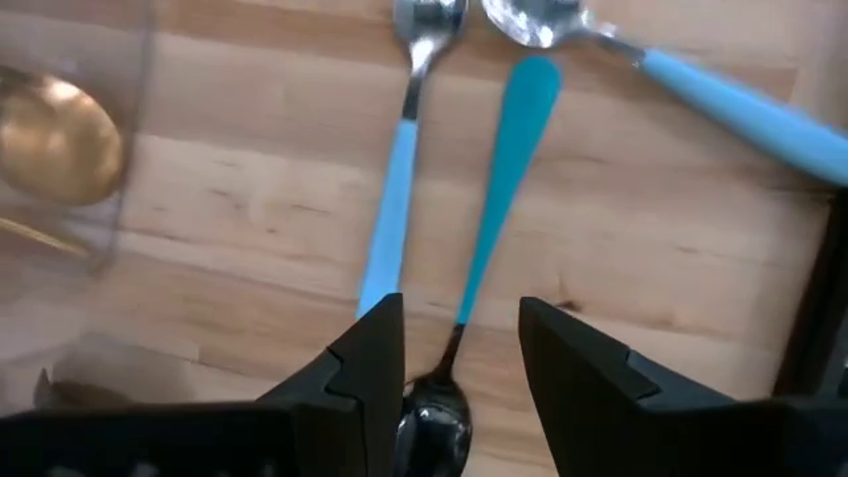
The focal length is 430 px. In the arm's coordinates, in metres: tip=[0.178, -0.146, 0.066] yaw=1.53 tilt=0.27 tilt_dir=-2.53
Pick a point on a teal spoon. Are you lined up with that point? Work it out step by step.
Teal spoon: at (497, 187)
Where the gripper would land: (486, 256)
Error right in the image ≈ 0.004 m
Error up in the image ≈ 0.029 m
Image right, in the arm's axes = (cos(yaw), sin(yaw)) = (cos(1.53), sin(1.53)) = (0.041, 0.999)
Image up, in the arm's axes = (-sin(yaw), cos(yaw)) = (-0.999, 0.041)
Move = error right * image right + error up * image up = 0.004 * (0.041, 0.999) + 0.029 * (-0.999, 0.041) = (-0.029, 0.005) m
Target = tip + move = (0.178, -0.146) + (-0.029, 0.005) = (0.149, -0.141) m
Length of the move = sqrt((-0.029)^2 + 0.005^2) = 0.029 m
Lined up (within 0.02 m)? 0.029 >= 0.02, so no
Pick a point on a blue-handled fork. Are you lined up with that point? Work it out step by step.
Blue-handled fork: at (399, 199)
Where the gripper would land: (486, 256)
Error right in the image ≈ -0.037 m
Error up in the image ≈ 0.024 m
Image right, in the arm's axes = (cos(yaw), sin(yaw)) = (cos(1.53), sin(1.53)) = (0.041, 0.999)
Image up, in the arm's axes = (-sin(yaw), cos(yaw)) = (-0.999, 0.041)
Move = error right * image right + error up * image up = -0.037 * (0.041, 0.999) + 0.024 * (-0.999, 0.041) = (-0.025, -0.036) m
Target = tip + move = (0.178, -0.146) + (-0.025, -0.036) = (0.153, -0.182) m
Length of the move = sqrt((-0.025)^2 + (-0.036)^2) = 0.044 m
Lined up (within 0.02 m)? 0.044 >= 0.02, so no
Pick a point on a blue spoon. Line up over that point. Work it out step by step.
Blue spoon: at (716, 80)
Where the gripper would land: (486, 256)
Error right in the image ≈ 0.082 m
Error up in the image ≈ 0.069 m
Image right, in the arm's axes = (cos(yaw), sin(yaw)) = (cos(1.53), sin(1.53)) = (0.041, 0.999)
Image up, in the arm's axes = (-sin(yaw), cos(yaw)) = (-0.999, 0.041)
Move = error right * image right + error up * image up = 0.082 * (0.041, 0.999) + 0.069 * (-0.999, 0.041) = (-0.066, 0.085) m
Target = tip + move = (0.178, -0.146) + (-0.066, 0.085) = (0.112, -0.061) m
Length of the move = sqrt((-0.066)^2 + 0.085^2) = 0.108 m
Already lined up (within 0.02 m)? 0.108 >= 0.02, so no
